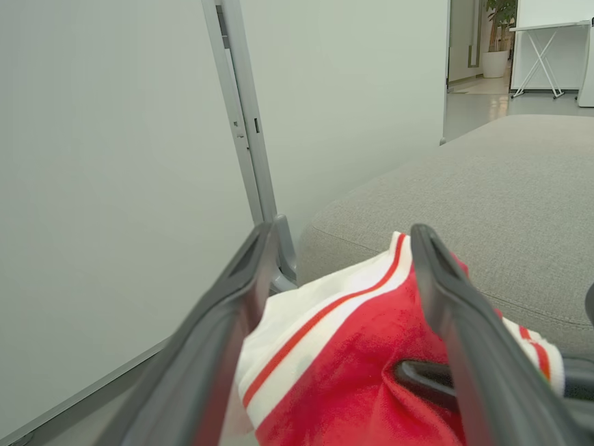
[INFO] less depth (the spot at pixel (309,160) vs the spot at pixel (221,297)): spot at pixel (221,297)
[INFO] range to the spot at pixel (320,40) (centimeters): 86.6
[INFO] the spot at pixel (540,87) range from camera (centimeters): 274.4
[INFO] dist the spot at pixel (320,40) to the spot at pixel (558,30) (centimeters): 285.2
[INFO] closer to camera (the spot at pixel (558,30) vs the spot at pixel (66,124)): spot at pixel (66,124)
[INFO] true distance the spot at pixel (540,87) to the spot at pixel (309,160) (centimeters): 300.1
